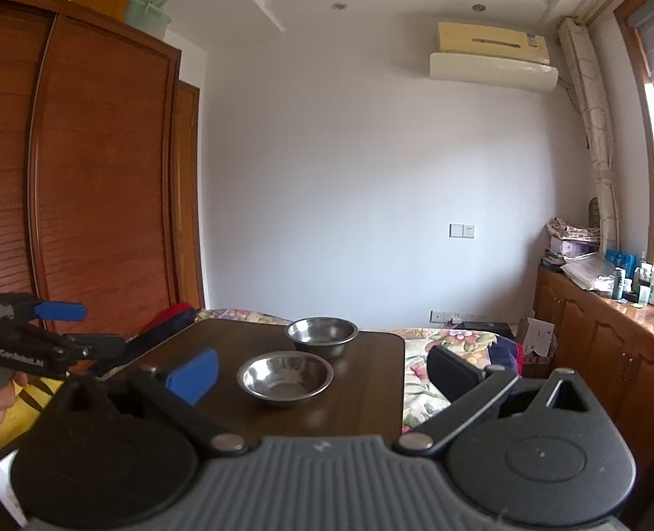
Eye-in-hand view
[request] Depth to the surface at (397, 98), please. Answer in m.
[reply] The range from the camera to the surface at (397, 98) is 1.74 m.
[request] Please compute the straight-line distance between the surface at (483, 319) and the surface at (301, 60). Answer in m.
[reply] The surface at (483, 319) and the surface at (301, 60) are 2.12 m apart.
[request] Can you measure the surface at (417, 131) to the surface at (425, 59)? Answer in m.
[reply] The Euclidean distance from the surface at (417, 131) to the surface at (425, 59) measures 0.52 m.
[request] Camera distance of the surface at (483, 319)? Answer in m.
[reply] The depth at the surface at (483, 319) is 1.85 m.
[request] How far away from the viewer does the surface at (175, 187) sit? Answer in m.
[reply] The camera sees the surface at (175, 187) at a depth of 1.29 m.
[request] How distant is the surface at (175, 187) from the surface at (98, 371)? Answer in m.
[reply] The Euclidean distance from the surface at (98, 371) to the surface at (175, 187) measures 0.86 m.
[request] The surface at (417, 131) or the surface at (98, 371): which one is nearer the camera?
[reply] Of the surface at (417, 131) and the surface at (98, 371), the one in front from the camera's view is the surface at (98, 371).
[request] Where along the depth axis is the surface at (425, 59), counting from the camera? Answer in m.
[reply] The distance between the lens and the surface at (425, 59) is 1.63 m.
